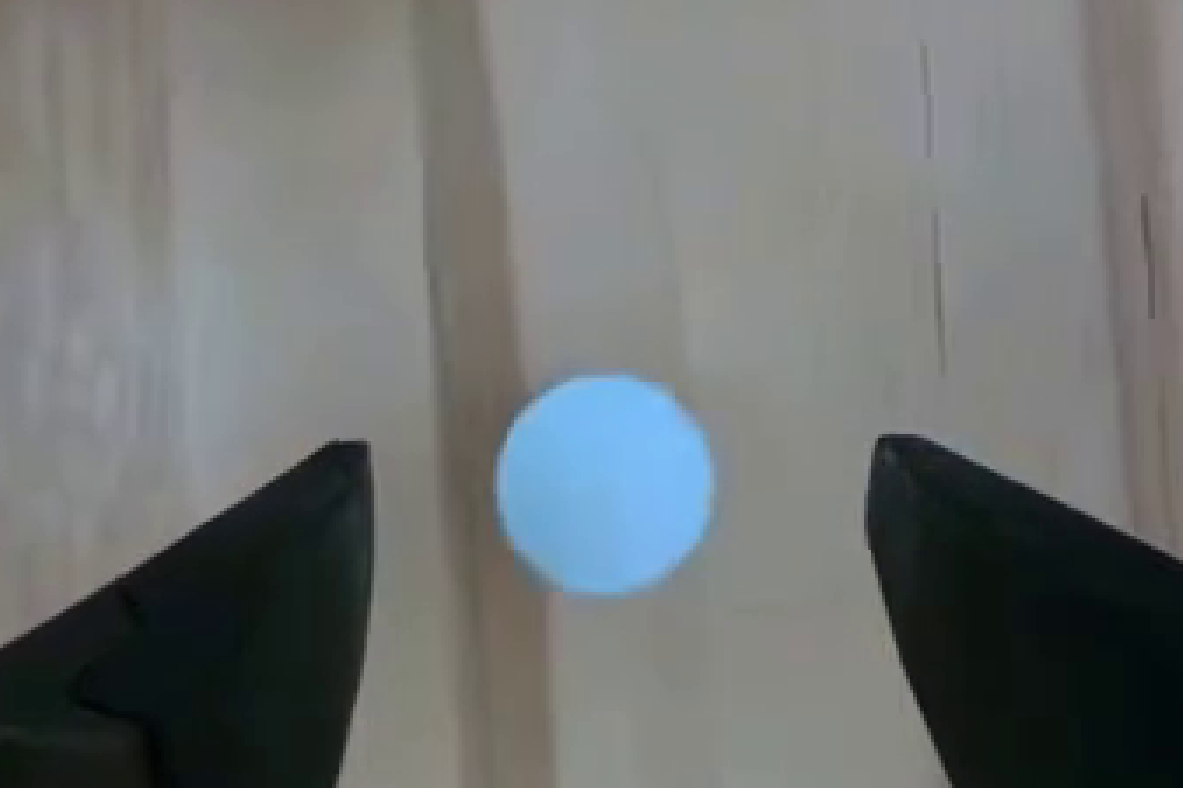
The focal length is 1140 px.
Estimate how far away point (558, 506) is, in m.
0.135
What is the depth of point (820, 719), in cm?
19.4
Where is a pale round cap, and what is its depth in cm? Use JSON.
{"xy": [607, 485], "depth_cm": 13.5}
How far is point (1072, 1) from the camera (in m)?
0.203
